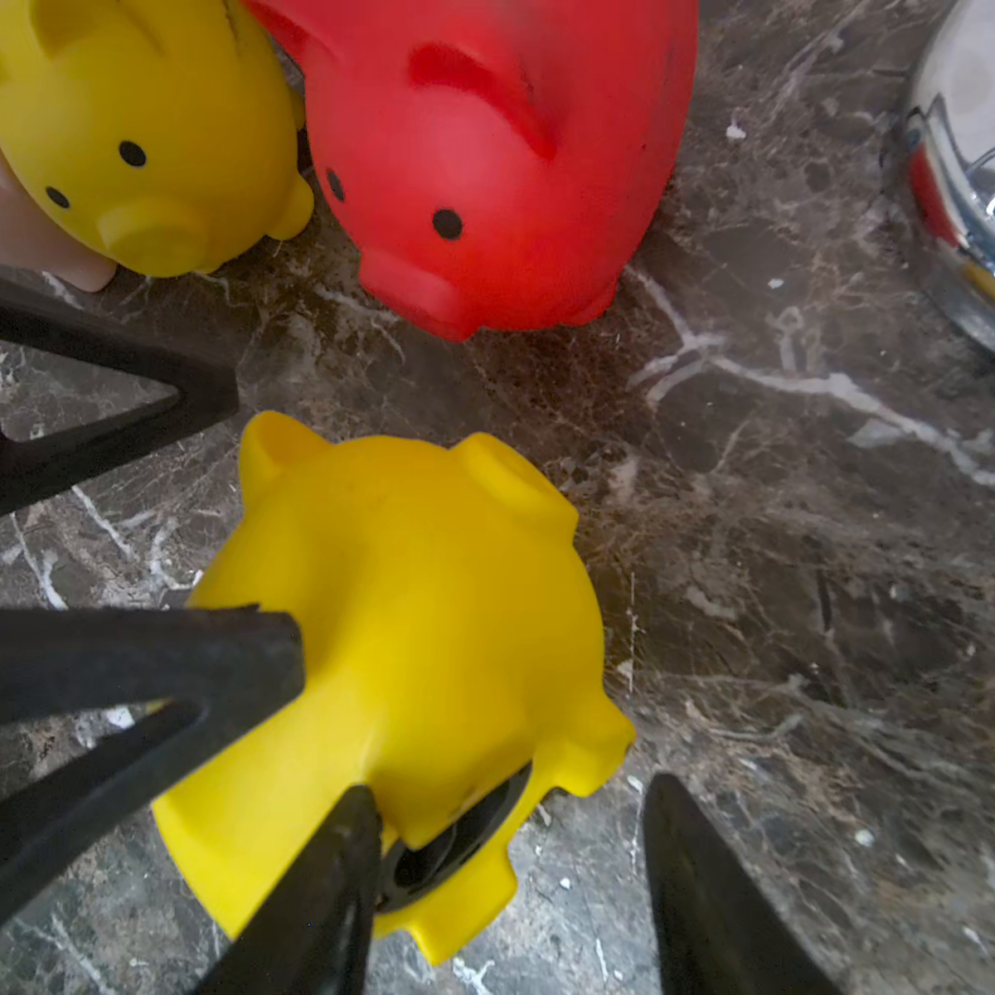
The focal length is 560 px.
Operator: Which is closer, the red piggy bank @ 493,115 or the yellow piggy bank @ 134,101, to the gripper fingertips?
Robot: The red piggy bank.
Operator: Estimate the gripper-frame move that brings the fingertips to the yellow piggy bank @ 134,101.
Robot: Left: 12.3 cm / up: 11.4 cm / forward: 14.9 cm.
